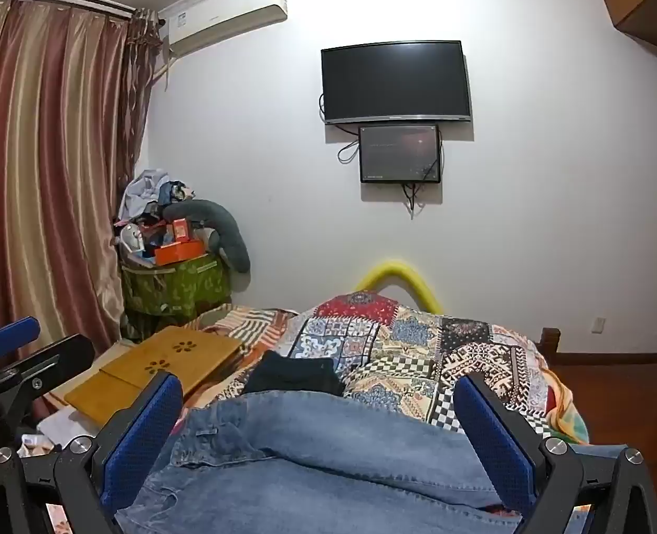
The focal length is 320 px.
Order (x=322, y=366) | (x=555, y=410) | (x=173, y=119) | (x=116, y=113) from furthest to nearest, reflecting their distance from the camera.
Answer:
(x=173, y=119) > (x=116, y=113) > (x=322, y=366) > (x=555, y=410)

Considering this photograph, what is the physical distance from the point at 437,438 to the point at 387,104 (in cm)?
145.8

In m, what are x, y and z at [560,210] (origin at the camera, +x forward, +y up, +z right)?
(1.348, 0.311, 1.198)

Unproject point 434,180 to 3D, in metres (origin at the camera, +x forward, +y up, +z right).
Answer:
(1.463, 0.416, 0.509)

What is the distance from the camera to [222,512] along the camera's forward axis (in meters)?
0.286

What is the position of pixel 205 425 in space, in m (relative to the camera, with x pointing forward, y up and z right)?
(0.527, -0.295, -0.231)

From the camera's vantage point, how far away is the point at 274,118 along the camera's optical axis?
169.7cm

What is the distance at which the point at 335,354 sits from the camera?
836 mm

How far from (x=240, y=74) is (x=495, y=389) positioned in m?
2.017

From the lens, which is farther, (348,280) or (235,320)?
(348,280)

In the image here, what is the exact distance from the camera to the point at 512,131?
1.338 m

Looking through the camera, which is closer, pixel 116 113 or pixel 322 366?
pixel 322 366

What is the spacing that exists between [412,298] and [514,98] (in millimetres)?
1208

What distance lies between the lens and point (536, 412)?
49.3 centimetres

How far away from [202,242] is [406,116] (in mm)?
1283

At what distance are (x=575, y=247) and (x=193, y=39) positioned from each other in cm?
259.2

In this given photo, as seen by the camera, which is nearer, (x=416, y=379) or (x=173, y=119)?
(x=416, y=379)

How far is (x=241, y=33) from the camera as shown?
5.309 feet

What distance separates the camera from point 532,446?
69mm

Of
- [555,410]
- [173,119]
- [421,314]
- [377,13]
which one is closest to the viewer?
[555,410]

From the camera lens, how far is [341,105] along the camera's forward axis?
1.510 m

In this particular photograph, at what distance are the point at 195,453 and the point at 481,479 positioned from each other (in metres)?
0.469

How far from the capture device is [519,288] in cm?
150.9
